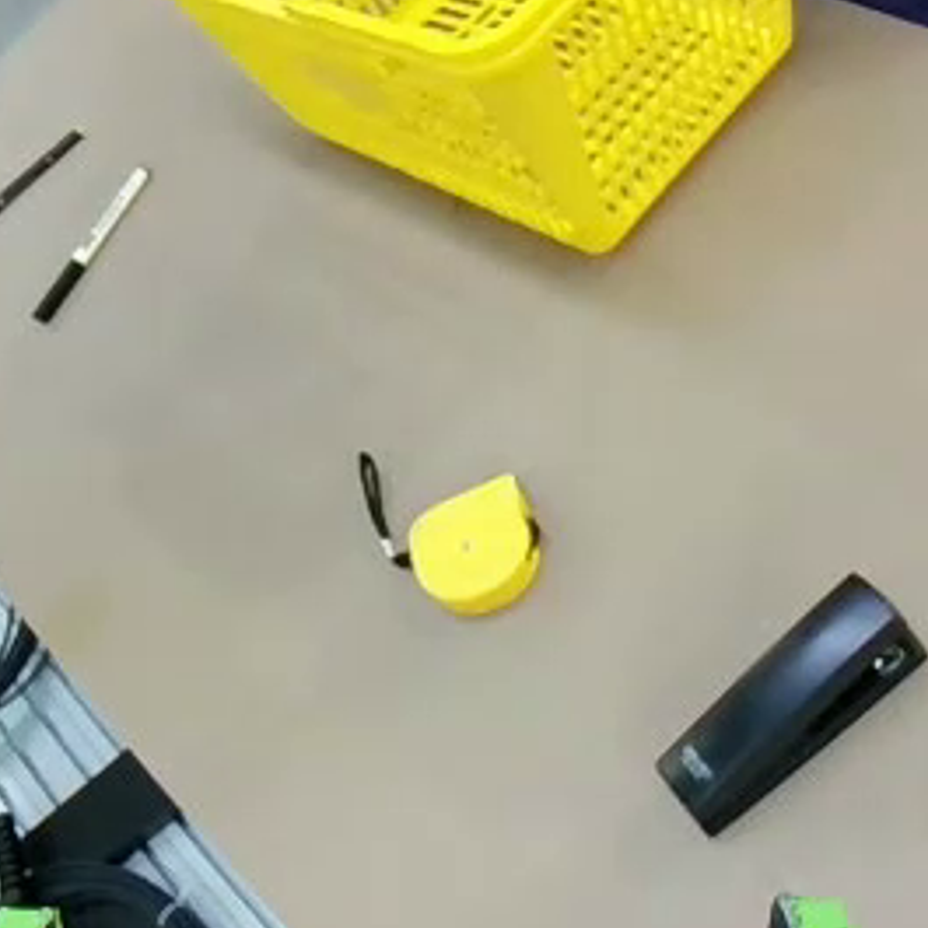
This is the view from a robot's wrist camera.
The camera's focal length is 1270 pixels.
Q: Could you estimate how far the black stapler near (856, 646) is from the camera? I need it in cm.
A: 46.4 cm
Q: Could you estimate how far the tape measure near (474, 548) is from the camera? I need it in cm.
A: 59.2 cm
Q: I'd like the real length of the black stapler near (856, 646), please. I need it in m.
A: 0.110 m
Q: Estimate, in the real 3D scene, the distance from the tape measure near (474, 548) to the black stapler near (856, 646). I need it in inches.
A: 7.6 in
